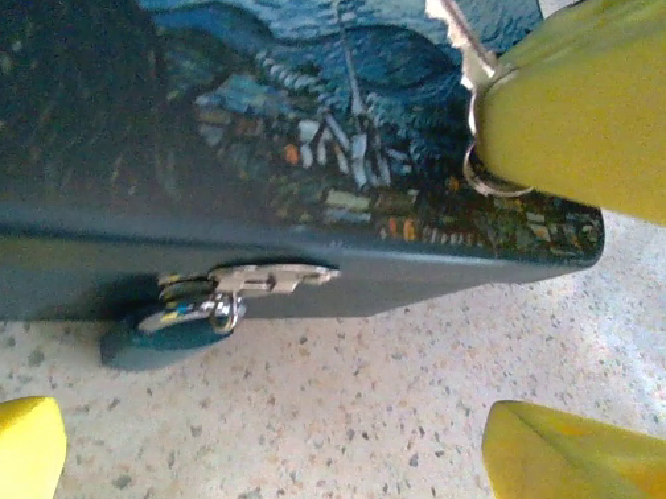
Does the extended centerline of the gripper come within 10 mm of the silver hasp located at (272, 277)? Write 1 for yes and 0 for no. 0
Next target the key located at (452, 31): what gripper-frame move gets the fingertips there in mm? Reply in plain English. In the tool frame, the key located at (452, 31) is offset from the fingertips by 28 mm right, 65 mm up and 21 mm forward.
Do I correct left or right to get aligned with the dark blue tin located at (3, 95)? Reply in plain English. In the photo, the dark blue tin located at (3, 95) is found to the left of the gripper.
